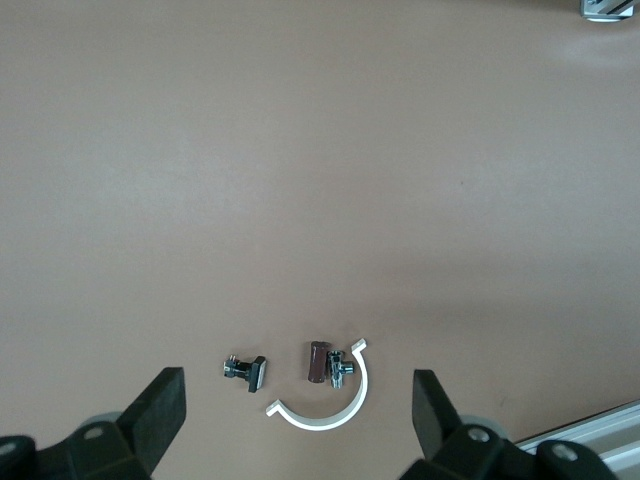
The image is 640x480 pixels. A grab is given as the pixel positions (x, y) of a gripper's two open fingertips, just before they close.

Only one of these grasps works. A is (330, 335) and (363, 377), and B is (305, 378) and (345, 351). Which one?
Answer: B

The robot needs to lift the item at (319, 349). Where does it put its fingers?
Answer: [[321, 385], [335, 344]]

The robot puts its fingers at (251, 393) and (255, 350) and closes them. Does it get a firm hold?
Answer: Yes

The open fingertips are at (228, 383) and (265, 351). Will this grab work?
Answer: Yes

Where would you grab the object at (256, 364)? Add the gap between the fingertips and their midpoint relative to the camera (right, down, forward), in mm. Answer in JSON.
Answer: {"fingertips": [[234, 383], [264, 351]], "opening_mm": 74, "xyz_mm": [-120, 201, 634]}

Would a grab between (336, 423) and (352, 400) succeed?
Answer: No

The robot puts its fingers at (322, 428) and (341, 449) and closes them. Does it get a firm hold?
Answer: No

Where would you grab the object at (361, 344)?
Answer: [[334, 402], [354, 421]]

